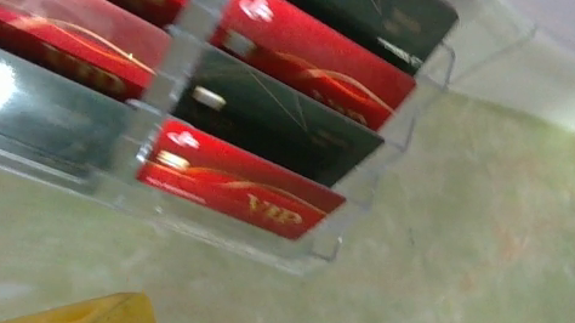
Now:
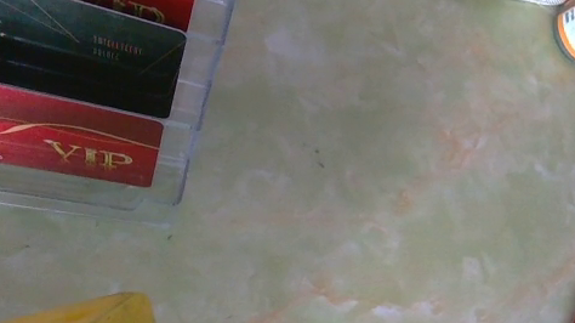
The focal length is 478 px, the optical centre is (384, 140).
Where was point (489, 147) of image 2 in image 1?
[532, 246]
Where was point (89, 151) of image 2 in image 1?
[274, 207]
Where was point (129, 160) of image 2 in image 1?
[298, 219]
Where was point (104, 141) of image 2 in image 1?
[291, 203]
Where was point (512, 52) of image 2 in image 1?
[553, 169]
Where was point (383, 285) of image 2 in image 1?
out of view
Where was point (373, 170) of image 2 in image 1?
[448, 252]
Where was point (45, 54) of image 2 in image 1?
[277, 134]
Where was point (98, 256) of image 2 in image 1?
[252, 292]
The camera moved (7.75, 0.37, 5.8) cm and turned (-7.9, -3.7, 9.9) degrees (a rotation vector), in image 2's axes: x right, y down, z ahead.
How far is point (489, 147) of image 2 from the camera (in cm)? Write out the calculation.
Match in image 1: (532, 246)
Lens distortion: small
Without the rotation = (532, 246) rotated by (7.9, 3.7, -9.9) degrees = (574, 151)
Shift in x = 574 − 489 = 85 px
Pixels from centre = 574 − 384 = 190 px
Depth = (focal length × move right − pixels from centre × move ahead) / shift = (478 × 7.75 − 190 × 5.8) / 85 = (3704.5 − 1102) / 85 = 2602.5 / 85 = 30.6 cm
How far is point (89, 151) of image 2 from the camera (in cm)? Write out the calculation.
Match in image 1: (274, 207)
Lens distortion: small
Without the rotation = (274, 207) rotated by (7.9, 3.7, -9.9) degrees = (314, 155)
Shift in x = 314 − 89 = 225 px
Pixels from centre = 314 − 384 = -70 px
Depth = (focal length × move right − pixels from centre × move ahead) / shift = (478 × 7.75 − (-70) × 5.8) / 225 = (3704.5 − (-406)) / 225 = 4110.5 / 225 = 18.3 cm
